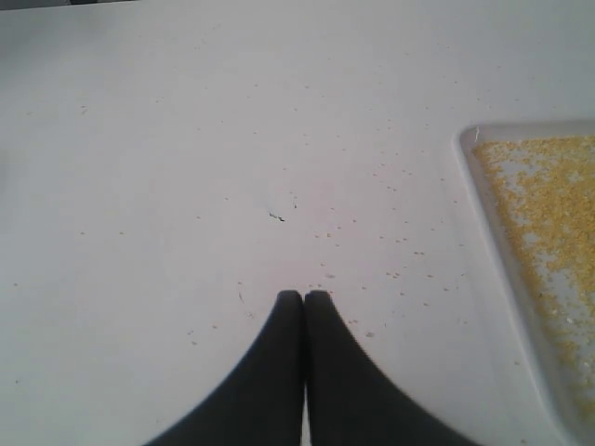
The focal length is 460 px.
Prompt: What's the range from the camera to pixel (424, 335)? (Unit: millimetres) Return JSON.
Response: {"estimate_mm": 253}

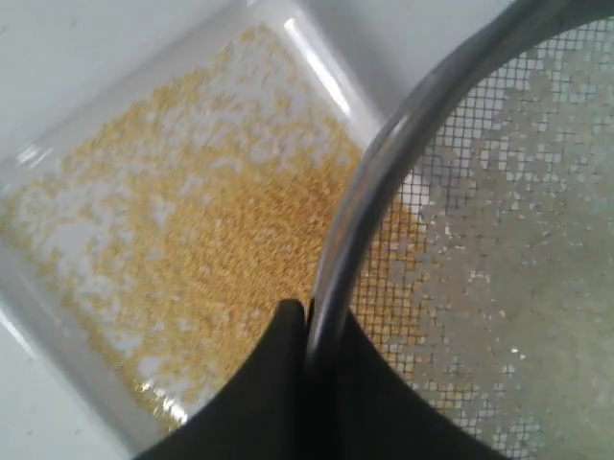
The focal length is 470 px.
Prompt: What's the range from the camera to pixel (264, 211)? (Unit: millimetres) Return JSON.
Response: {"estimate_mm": 241}

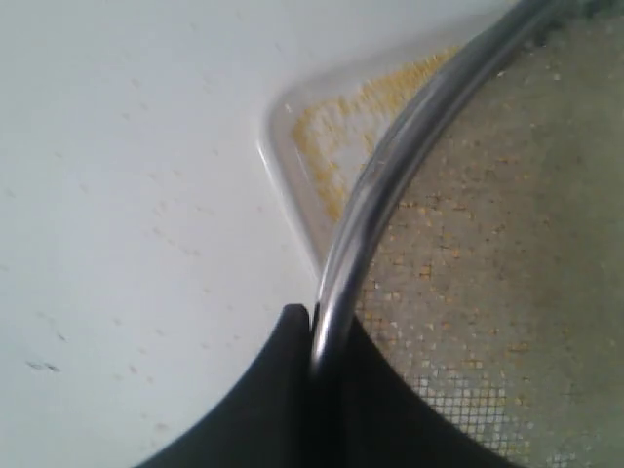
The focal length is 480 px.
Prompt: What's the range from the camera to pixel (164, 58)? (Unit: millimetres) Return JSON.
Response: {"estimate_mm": 235}

